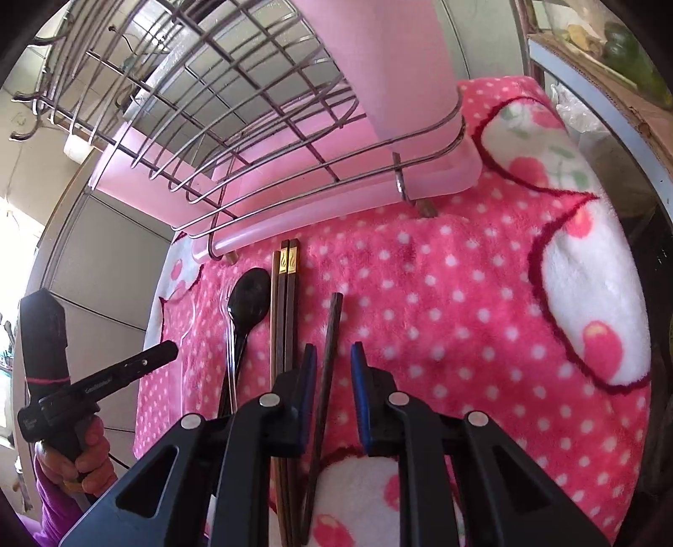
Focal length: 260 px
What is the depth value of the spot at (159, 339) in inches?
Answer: The spot at (159, 339) sits about 11 inches away.
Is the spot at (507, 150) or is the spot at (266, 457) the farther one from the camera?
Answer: The spot at (507, 150) is further.
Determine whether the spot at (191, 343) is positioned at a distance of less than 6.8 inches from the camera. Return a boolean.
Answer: False
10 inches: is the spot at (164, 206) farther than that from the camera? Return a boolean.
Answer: False
